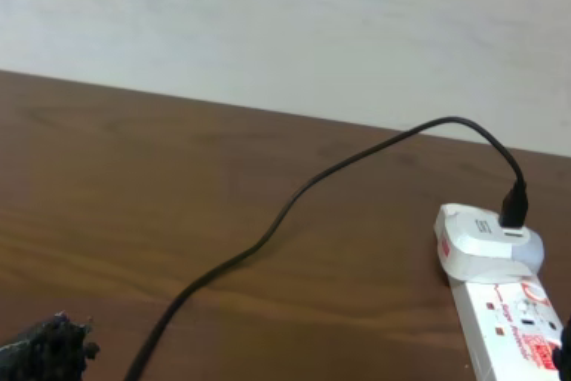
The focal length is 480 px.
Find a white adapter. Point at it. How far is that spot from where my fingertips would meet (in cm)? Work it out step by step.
Where the fingertips would meet: pixel (309, 360), depth ≈ 9.5 cm
White adapter: pixel (490, 254), depth ≈ 32.9 cm
Ahead = object depth - fingertip depth = 32.9 - 9.5 = 23.4 cm
Right of the fingertips ≈ 12.3 cm
Down from the fingertips ≈ 1.4 cm
Distance = √(ahead² + right² + down²) = √(23.4² + 12.3² + 1.4²) = 26.5 cm
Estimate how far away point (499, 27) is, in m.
0.550
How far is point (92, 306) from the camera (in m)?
0.313
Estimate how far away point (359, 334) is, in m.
0.315
